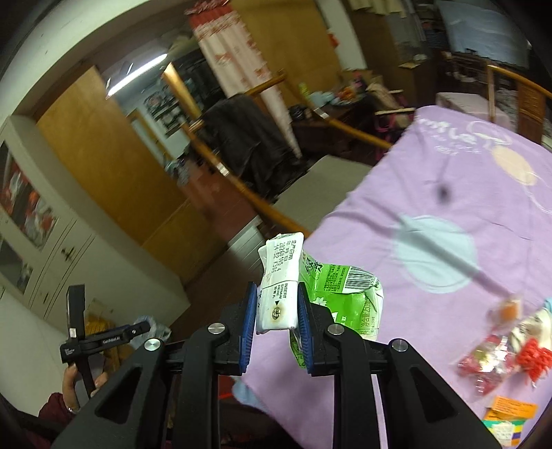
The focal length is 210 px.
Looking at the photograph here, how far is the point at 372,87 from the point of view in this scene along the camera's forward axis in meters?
1.207

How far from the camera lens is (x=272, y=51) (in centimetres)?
130.0

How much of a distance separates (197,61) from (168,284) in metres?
3.430

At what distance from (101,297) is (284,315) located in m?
1.412

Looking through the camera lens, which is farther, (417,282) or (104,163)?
(104,163)

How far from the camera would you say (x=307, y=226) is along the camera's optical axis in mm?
769

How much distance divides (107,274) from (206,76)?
3393 mm

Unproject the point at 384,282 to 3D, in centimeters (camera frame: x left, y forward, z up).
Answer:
(-15.4, 27.6, -6.8)

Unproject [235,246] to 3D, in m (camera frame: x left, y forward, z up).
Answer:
(0.339, 1.694, -0.088)

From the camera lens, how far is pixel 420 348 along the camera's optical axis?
19.7cm

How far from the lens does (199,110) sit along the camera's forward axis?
9.537 feet

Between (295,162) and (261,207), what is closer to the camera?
(261,207)

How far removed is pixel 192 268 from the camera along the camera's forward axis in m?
1.735

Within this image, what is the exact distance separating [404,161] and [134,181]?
1.502m

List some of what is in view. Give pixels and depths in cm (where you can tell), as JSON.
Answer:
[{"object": "crushed green-and-white drink carton", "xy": [331, 294], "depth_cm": 14.4}, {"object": "orange packet", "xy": [501, 417]}, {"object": "pink-covered table", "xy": [449, 214], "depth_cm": 28.6}]

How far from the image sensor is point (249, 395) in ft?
0.787

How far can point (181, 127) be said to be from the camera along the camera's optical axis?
654 mm

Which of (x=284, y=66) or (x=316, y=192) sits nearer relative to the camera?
(x=316, y=192)
